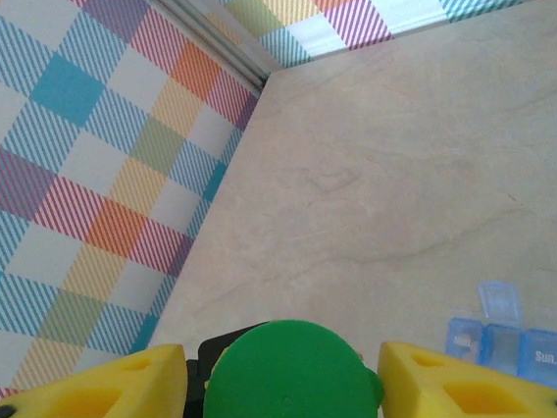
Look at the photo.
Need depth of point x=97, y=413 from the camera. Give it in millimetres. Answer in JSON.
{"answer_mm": 71}
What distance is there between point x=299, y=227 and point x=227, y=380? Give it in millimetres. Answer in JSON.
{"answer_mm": 471}
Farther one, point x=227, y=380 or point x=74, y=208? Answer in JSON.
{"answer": "point x=74, y=208"}
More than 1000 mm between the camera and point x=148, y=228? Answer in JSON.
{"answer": false}
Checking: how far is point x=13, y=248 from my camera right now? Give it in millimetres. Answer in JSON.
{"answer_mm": 599}
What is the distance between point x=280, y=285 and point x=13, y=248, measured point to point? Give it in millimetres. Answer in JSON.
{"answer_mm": 432}
